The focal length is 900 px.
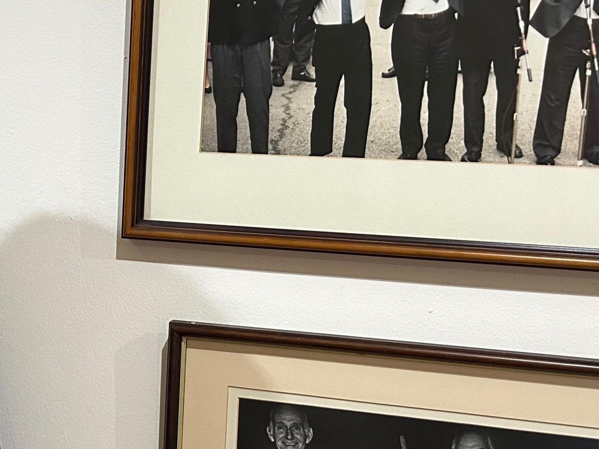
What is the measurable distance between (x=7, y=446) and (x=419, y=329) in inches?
20.4

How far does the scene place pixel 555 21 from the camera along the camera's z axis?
0.95 meters

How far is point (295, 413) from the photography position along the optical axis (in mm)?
1006

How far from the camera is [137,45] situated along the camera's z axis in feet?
3.23

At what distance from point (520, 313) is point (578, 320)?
55mm

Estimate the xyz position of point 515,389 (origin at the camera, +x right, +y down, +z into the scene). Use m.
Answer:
(0.22, 0.17, 0.97)

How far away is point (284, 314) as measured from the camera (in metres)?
1.01

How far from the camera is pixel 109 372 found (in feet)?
3.42

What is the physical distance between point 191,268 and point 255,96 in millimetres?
206

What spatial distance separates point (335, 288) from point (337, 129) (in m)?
0.17

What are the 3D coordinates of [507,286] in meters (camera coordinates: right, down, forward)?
(0.21, 0.07, 0.98)

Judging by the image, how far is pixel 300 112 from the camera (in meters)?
0.98

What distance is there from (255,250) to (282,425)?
0.20m

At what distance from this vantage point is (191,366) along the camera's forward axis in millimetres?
1015

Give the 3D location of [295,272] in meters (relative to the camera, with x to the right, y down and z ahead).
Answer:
(-0.01, 0.05, 1.01)

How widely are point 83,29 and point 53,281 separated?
0.98 ft

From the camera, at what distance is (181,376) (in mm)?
1010

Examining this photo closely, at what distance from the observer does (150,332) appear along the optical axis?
1.03 meters
